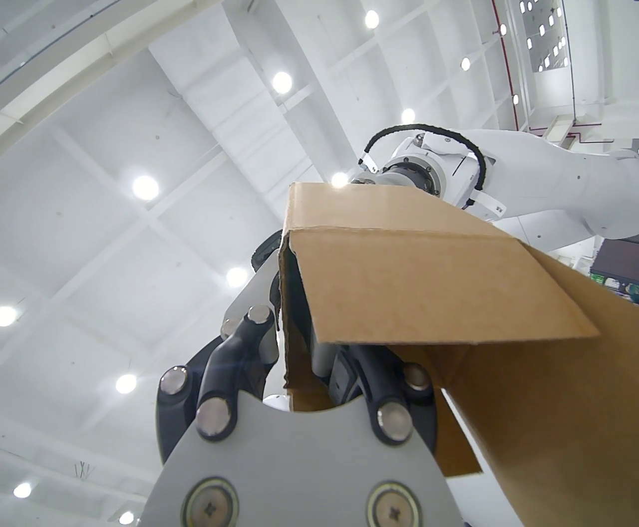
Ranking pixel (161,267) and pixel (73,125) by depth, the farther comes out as pixel (161,267).
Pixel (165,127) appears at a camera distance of 11 feet.
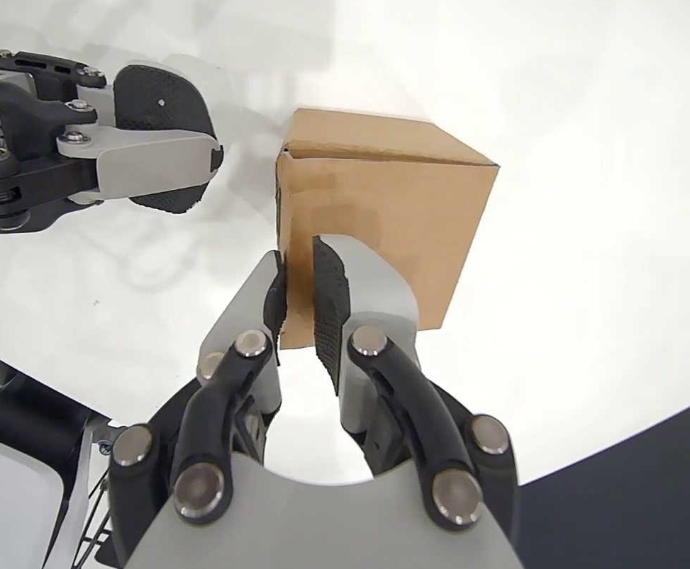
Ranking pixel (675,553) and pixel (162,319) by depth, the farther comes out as pixel (675,553).
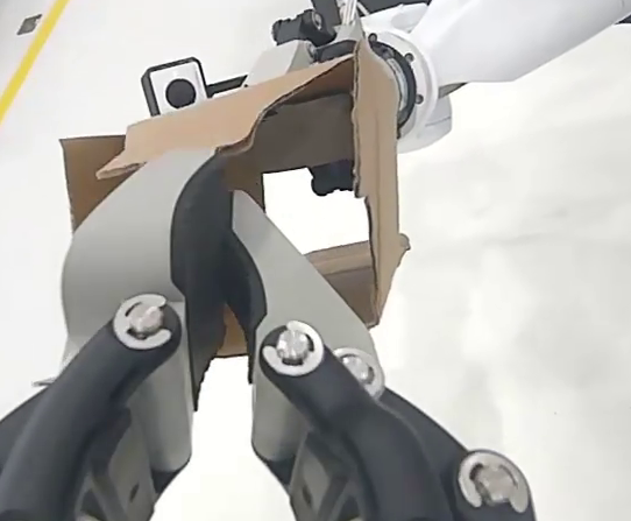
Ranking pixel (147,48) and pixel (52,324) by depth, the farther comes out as pixel (147,48).
